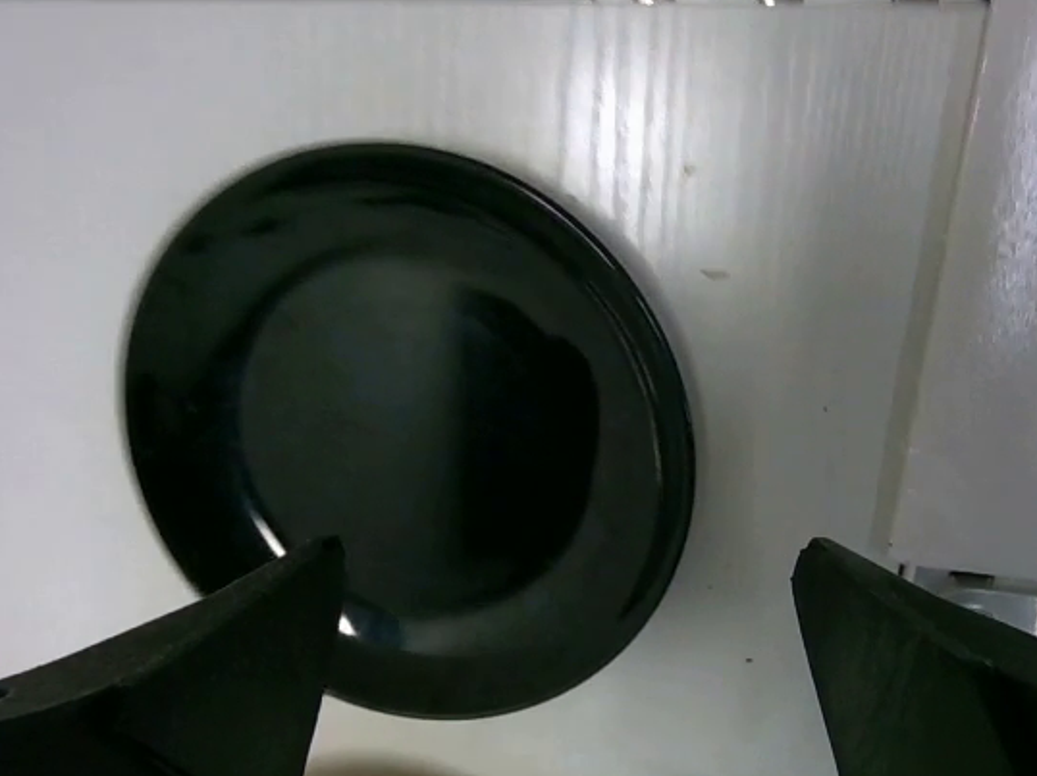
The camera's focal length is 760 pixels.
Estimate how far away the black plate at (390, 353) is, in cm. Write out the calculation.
True size: about 15.0 cm
Edges: (171, 242), (654, 606)
Apparent size = sqrt((654 - 171)^2 + (606 - 242)^2) = 605 px
Distance from the camera = focal length * true size / apparent size = 760 * 15.0 / 605 = 18.8 cm
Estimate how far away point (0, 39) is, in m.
0.182
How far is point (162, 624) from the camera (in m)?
0.099
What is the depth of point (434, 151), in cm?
16.4
